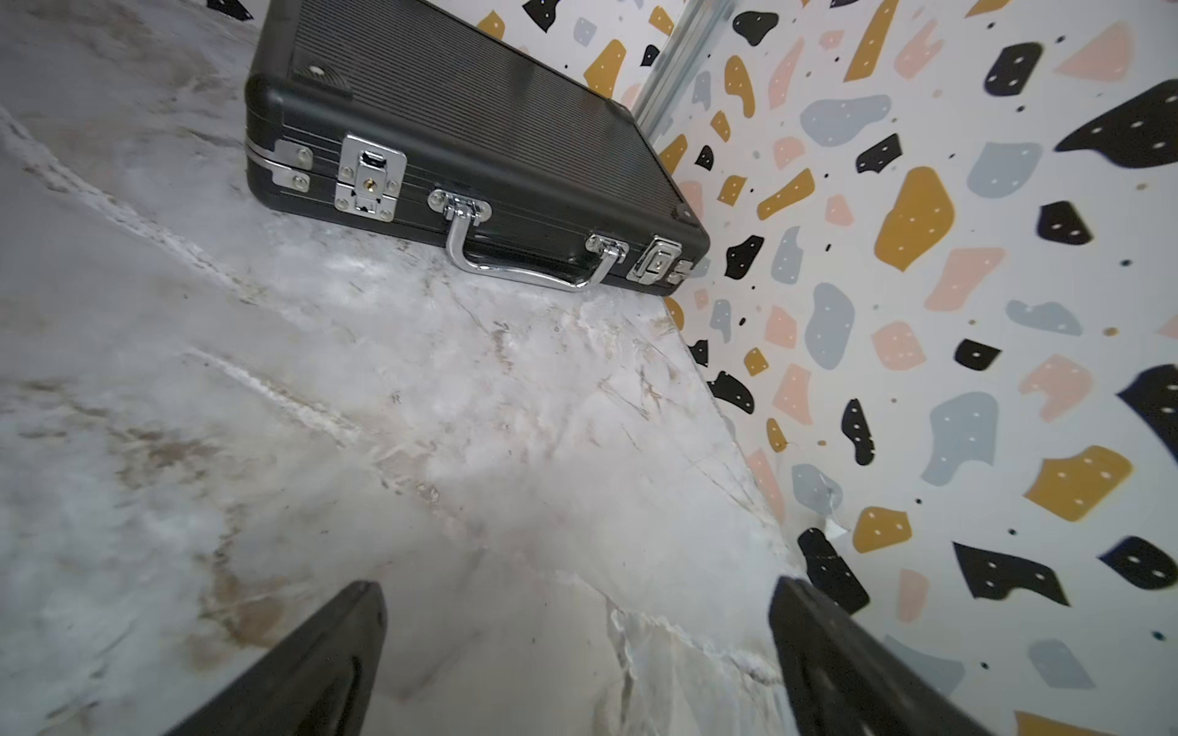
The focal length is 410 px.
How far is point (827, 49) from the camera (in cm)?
32.8
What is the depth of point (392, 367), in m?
0.198
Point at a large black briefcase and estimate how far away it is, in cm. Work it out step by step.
Position in the image: (471, 133)
Opposite edges: (249, 72), (697, 217)
Span in the image = sqrt((697 - 249)^2 + (217 - 72)^2) = 471 px
Real span ≈ 28.2 cm
Distance = focal length * real span / span in the image = 410 * 28.2 / 471 = 24.5 cm
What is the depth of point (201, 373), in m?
0.157
